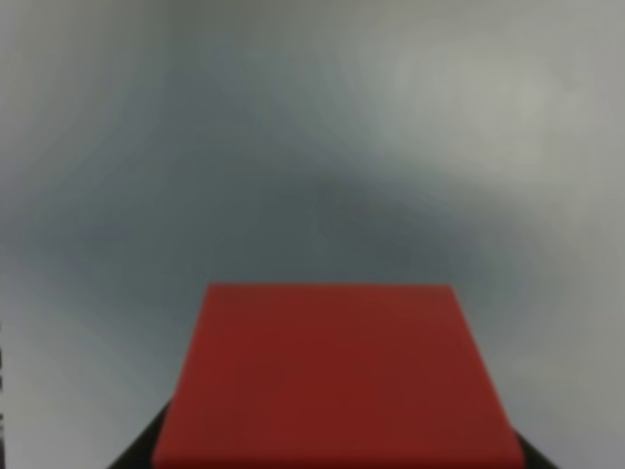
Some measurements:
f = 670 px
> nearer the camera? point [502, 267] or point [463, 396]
Point [463, 396]
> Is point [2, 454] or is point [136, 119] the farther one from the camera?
Point [2, 454]
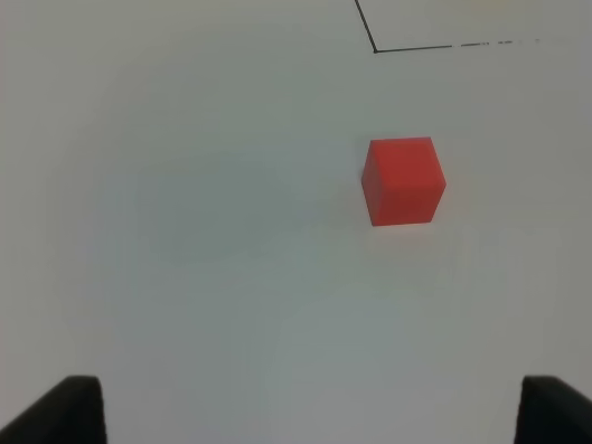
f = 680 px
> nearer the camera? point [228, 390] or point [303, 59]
Point [228, 390]
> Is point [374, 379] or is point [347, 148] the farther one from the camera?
Point [347, 148]
